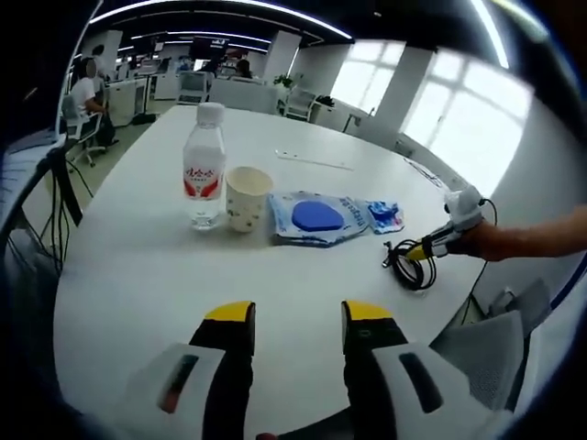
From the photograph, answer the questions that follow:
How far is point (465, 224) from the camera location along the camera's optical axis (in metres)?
0.247

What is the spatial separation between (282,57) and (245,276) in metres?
6.070

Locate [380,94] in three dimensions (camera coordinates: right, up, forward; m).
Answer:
(1.482, 2.282, 2.817)

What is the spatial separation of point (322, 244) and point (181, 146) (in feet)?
1.449

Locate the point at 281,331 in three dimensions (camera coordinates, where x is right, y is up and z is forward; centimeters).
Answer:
(-2.1, -12.7, 19.3)

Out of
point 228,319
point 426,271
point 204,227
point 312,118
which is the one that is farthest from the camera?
point 312,118

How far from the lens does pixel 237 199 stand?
0.781 feet

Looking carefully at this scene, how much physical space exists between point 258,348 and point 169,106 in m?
4.587

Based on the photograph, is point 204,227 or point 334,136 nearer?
point 204,227

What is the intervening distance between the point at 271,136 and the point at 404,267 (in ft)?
2.012

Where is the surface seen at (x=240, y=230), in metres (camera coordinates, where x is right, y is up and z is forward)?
(-0.088, -0.017, 0.280)

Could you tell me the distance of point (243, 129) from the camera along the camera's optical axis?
0.649m

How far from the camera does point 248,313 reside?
0.095 m

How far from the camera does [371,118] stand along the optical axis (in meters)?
2.988

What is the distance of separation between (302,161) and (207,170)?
404mm

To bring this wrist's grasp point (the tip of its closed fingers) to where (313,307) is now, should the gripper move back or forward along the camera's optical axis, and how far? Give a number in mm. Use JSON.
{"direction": "forward", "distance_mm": 106}

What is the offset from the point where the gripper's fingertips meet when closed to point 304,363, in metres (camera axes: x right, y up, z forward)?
(0.007, -0.108, 0.045)

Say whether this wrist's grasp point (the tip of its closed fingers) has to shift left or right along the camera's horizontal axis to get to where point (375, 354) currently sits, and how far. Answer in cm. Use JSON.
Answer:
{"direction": "right", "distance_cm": 3.2}

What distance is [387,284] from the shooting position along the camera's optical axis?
299 mm

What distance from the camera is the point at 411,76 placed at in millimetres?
2059

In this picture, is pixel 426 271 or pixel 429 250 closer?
pixel 429 250

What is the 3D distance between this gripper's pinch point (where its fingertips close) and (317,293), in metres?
0.137

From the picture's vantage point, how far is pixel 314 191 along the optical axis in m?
0.452

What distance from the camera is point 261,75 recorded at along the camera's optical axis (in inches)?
172.03

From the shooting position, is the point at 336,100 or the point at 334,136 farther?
the point at 336,100

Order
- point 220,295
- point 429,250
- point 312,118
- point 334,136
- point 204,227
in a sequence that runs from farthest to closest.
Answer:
point 312,118 → point 334,136 → point 429,250 → point 204,227 → point 220,295

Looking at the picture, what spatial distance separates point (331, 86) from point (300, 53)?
1.784 meters
